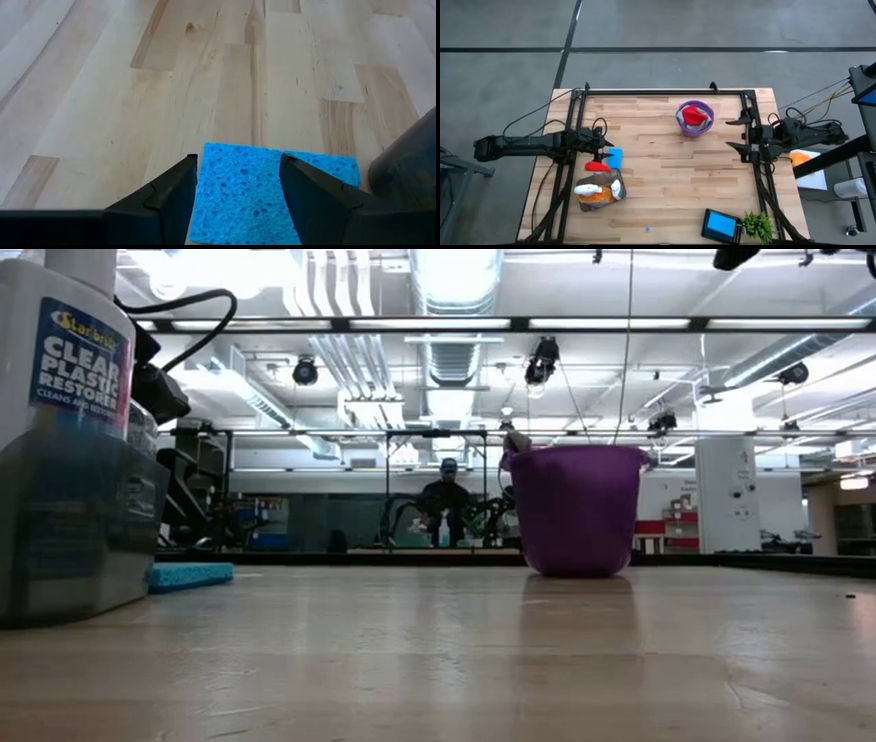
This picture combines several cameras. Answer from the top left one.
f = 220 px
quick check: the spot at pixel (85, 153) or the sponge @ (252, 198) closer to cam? sponge @ (252, 198)
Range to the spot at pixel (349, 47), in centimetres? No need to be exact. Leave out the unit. 23
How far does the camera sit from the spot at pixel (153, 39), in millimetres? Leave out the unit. 227
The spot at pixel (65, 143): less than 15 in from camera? Yes.
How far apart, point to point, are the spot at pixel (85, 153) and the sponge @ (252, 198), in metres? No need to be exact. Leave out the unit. 0.12
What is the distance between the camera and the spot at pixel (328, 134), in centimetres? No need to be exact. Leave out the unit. 17
